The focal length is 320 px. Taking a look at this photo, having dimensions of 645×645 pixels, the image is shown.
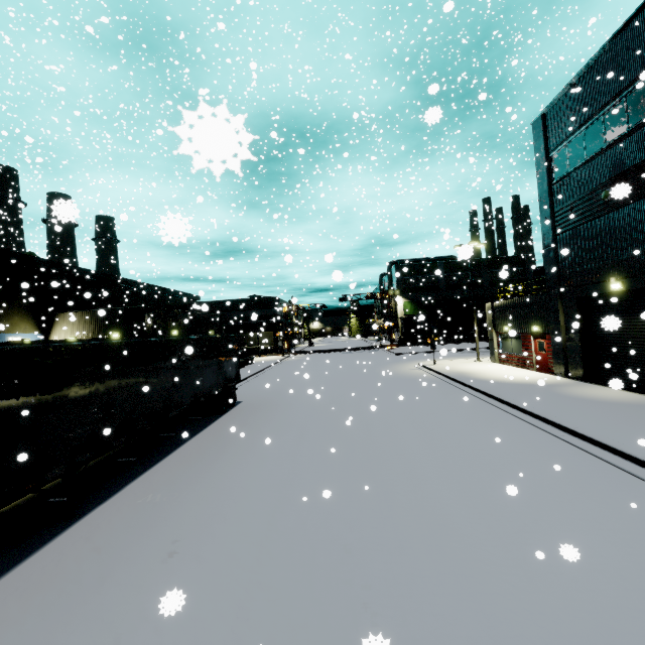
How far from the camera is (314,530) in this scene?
6195 millimetres

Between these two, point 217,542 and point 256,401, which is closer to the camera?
point 217,542

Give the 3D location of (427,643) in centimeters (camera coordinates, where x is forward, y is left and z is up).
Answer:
(385, -126, -384)

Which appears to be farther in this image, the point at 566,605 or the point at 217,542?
the point at 217,542

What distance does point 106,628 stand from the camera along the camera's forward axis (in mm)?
4371

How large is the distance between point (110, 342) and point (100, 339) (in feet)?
1.00

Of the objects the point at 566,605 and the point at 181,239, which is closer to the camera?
the point at 181,239

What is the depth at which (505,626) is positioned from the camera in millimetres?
3994

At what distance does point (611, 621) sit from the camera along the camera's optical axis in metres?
3.97

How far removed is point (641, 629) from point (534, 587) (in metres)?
1.08

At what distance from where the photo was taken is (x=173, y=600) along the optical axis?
153 cm

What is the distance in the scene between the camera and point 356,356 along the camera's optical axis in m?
44.4

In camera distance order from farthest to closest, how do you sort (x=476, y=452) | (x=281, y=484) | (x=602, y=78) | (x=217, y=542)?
(x=602, y=78) > (x=476, y=452) > (x=281, y=484) > (x=217, y=542)

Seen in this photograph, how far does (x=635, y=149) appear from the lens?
42.7 ft

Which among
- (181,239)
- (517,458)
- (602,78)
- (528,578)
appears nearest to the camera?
(181,239)

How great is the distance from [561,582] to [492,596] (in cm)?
108

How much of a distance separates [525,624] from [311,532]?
3466mm

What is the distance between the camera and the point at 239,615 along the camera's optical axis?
4.43 metres

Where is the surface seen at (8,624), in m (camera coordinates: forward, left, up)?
(4.55, 4.43, -4.26)

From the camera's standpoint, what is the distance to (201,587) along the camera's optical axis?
4.98 m

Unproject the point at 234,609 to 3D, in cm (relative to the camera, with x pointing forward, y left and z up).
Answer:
(453, 124, -403)

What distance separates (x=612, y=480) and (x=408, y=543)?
5286 millimetres

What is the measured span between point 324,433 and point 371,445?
2199 mm
